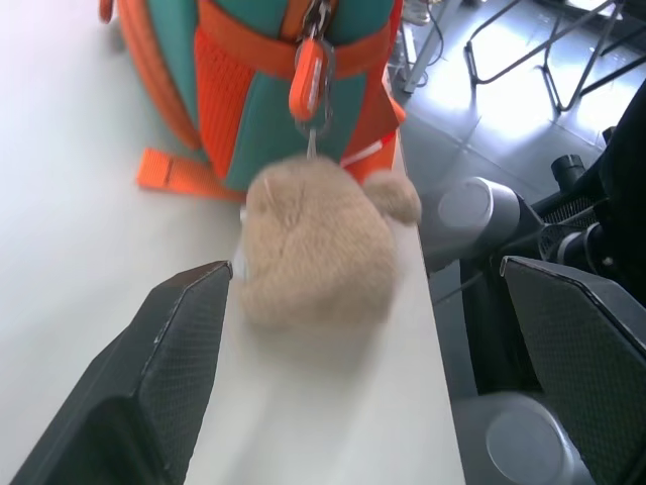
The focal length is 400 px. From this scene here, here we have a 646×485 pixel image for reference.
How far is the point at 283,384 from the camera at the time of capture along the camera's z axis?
0.200 meters

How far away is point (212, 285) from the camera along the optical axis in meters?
0.089

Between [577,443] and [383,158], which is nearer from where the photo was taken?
[577,443]

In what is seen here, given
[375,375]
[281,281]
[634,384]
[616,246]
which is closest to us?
[634,384]

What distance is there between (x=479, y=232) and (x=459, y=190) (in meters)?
0.060

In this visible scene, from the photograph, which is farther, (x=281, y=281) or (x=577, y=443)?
(x=281, y=281)

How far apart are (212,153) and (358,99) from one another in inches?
2.91

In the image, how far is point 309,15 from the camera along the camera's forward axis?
0.140 meters

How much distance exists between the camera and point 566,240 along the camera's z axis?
1.433 ft

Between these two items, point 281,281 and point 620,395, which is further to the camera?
point 281,281

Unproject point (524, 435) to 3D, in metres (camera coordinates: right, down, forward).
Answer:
(0.160, 0.153, 0.312)

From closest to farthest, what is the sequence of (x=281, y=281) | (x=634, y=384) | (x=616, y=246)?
(x=634, y=384), (x=281, y=281), (x=616, y=246)

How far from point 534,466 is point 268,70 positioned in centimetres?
33.2

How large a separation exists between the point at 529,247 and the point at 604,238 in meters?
0.074

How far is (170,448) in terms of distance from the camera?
0.064m

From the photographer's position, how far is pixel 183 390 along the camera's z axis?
7.0cm

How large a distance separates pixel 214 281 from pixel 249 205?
0.073 meters

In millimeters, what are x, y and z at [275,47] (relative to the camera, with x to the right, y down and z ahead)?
(-18, -73, 147)

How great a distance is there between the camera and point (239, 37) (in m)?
0.147

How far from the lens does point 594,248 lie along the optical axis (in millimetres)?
397

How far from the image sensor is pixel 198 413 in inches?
3.01

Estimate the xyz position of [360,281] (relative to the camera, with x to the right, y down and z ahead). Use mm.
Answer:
(14, 14, 152)

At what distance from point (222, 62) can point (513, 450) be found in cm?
34.6
